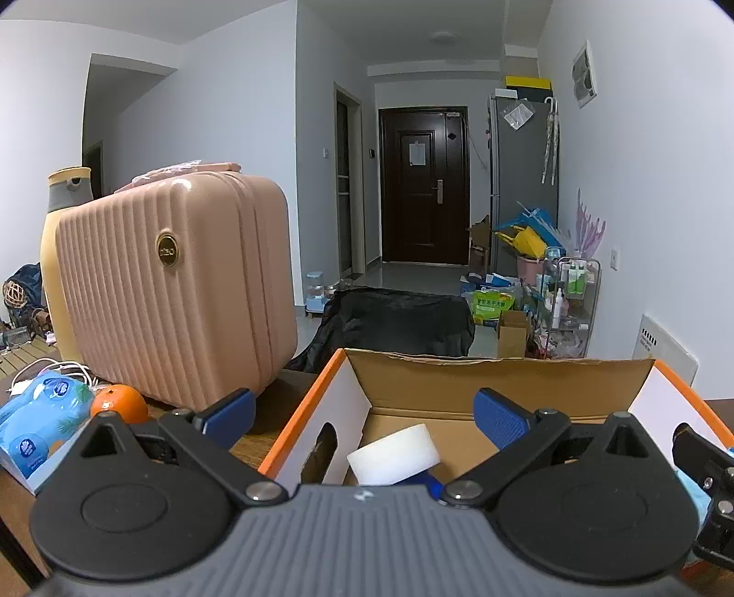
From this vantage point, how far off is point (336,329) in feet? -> around 3.7 ft
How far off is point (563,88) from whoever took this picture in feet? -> around 5.9 ft
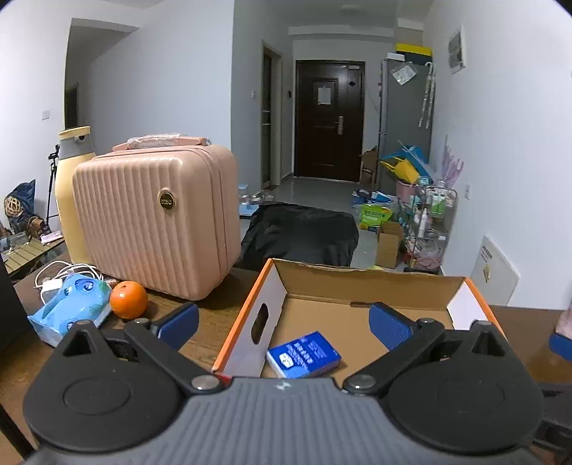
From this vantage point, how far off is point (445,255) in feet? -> around 5.6 ft
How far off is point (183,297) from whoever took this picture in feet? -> around 1.3 ft
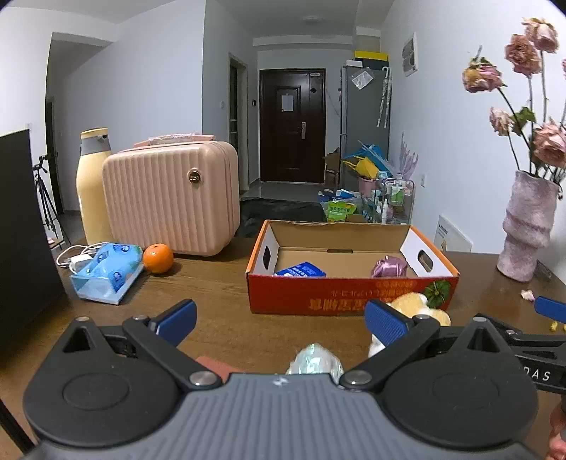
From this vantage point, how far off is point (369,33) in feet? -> around 8.8 ft
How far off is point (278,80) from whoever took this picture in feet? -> around 13.7 ft
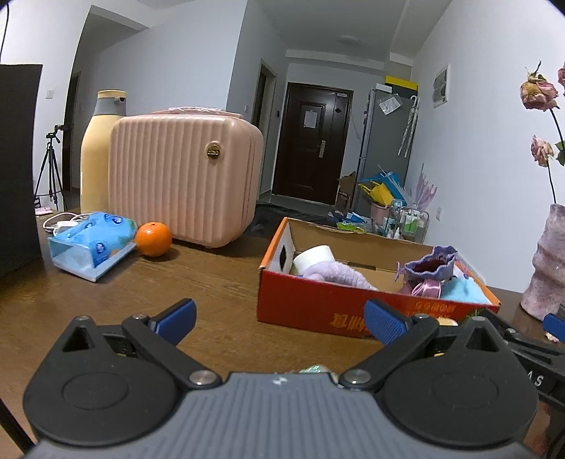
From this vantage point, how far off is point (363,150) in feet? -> around 9.0 ft
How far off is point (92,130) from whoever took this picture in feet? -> around 1.5 ft
